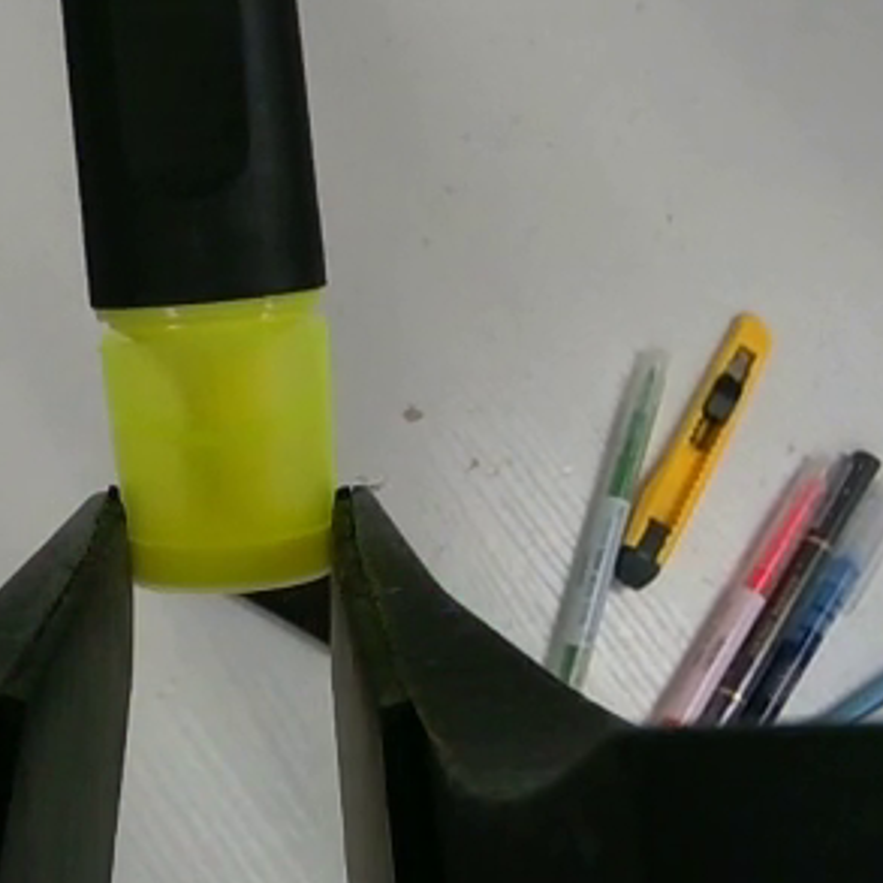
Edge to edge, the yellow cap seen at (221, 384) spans 2.4 cm.
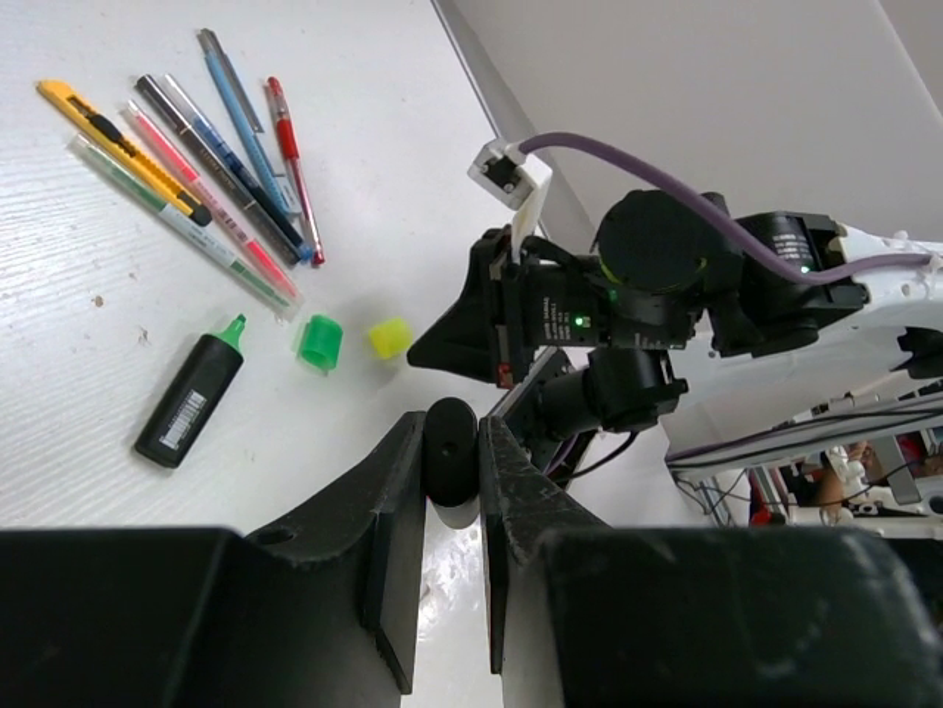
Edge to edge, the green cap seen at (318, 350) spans 2.6 cm.
